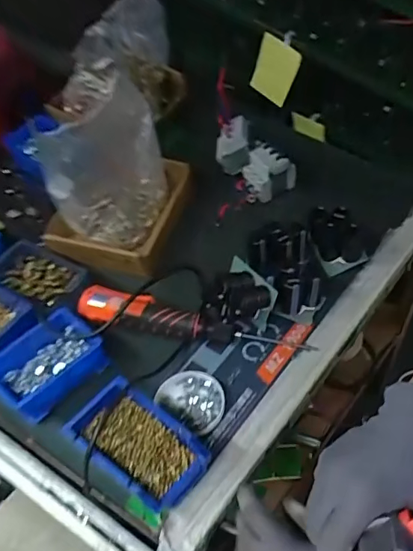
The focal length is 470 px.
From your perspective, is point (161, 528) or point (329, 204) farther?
point (329, 204)

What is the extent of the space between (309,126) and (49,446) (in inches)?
35.82

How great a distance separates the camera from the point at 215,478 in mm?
583

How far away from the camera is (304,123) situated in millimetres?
1202

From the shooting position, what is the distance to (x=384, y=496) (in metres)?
0.26

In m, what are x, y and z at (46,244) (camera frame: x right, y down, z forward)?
(-0.251, -0.032, 0.854)

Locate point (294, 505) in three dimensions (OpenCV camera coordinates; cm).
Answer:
(8.1, 21.6, 39.7)

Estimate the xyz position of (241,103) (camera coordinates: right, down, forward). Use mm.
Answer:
(79, -305, 1021)

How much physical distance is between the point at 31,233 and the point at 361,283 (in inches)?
23.02

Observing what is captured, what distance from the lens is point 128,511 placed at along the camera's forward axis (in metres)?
0.57

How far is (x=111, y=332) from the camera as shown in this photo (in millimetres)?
750

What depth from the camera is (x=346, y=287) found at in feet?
2.52

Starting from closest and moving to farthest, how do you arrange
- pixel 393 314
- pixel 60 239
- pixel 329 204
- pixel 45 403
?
pixel 45 403, pixel 60 239, pixel 329 204, pixel 393 314

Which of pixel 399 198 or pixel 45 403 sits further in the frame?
pixel 399 198

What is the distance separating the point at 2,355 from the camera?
27.72 inches

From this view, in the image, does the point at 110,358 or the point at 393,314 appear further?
the point at 393,314

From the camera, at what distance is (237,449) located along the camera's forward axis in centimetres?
60.9

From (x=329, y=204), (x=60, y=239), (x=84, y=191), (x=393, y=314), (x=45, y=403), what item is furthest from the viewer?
(x=393, y=314)

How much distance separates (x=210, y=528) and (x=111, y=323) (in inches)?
13.08

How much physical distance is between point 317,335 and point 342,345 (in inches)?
1.63

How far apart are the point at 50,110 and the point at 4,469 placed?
2.302 feet

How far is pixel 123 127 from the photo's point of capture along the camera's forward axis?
873mm

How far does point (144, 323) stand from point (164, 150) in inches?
13.36
